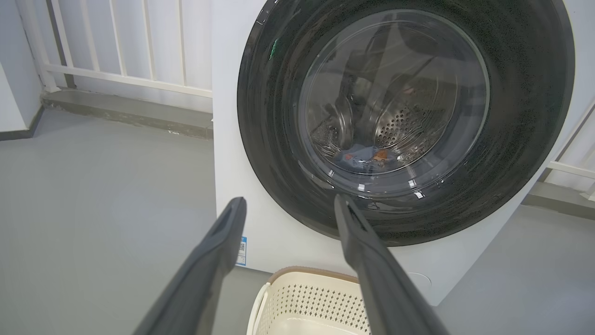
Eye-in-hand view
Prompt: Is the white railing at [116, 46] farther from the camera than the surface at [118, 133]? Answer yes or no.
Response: No.

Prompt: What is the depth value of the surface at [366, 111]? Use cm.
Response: 39.7 cm.

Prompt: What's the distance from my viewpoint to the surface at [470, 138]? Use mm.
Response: 355 mm.

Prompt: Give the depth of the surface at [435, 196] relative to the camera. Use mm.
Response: 380 mm.

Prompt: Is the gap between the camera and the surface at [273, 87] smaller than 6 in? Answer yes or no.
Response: No.

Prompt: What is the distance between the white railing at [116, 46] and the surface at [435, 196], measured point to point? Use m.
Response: 1.383 m.

